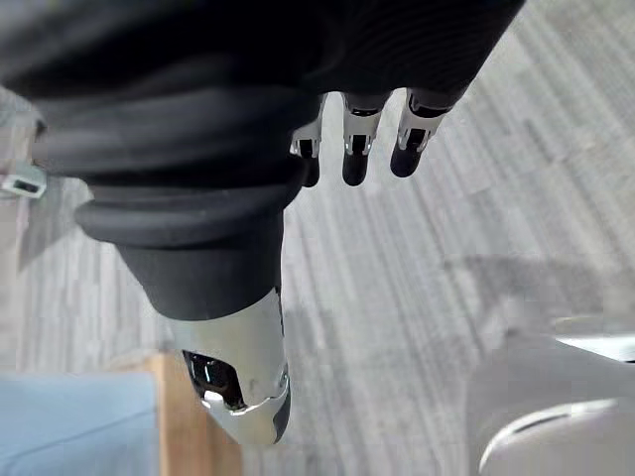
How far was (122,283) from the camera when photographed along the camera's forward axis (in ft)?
3.645

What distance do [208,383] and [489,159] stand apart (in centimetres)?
64.9

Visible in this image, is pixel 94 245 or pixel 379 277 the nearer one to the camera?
pixel 379 277

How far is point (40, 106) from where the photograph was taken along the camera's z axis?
0.143ft

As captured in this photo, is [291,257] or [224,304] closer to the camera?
[224,304]

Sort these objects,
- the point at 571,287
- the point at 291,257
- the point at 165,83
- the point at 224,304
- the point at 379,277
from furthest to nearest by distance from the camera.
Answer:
the point at 291,257
the point at 379,277
the point at 571,287
the point at 224,304
the point at 165,83

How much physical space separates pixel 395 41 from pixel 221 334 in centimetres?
6.9

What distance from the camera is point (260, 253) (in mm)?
63

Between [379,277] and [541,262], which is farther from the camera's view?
[379,277]

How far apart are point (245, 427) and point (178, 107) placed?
0.305ft

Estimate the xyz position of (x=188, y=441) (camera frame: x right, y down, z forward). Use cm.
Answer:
(-25.5, 40.5, 62.5)

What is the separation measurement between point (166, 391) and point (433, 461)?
53.3 cm

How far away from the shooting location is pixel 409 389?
1.868 feet

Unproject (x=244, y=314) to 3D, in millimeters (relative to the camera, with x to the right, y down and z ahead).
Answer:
(-14, 15, 66)

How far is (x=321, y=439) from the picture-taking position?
638mm

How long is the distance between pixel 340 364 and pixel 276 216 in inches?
25.14

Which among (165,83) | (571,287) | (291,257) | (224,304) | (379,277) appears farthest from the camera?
(291,257)

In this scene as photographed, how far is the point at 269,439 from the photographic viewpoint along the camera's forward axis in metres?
0.110

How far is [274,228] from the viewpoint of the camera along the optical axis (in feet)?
0.217

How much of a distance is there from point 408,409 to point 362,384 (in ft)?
0.313

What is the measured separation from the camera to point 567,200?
0.503 m

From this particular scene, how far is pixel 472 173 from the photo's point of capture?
1.914ft

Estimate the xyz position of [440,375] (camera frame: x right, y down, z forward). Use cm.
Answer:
(23.8, 23.2, 54.7)
